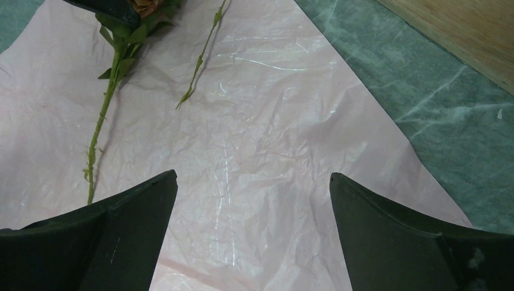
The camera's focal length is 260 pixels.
Operator: How far off are the gripper fingertips from the pink paper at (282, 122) in meters?
Robot: 0.135 m
